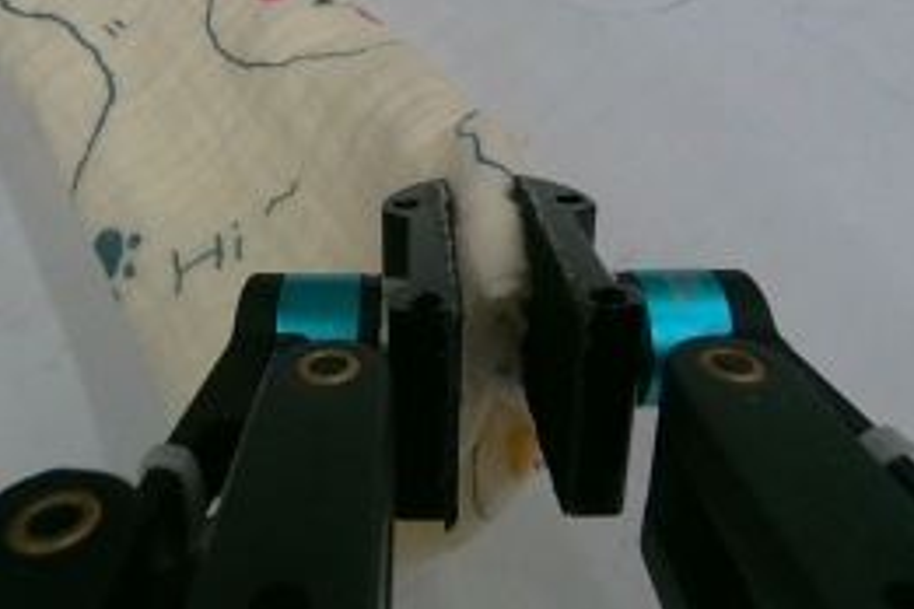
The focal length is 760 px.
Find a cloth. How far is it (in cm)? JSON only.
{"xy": [239, 110], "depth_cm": 15.3}
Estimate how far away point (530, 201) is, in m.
0.098
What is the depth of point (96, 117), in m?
0.168
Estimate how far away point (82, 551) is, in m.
0.051
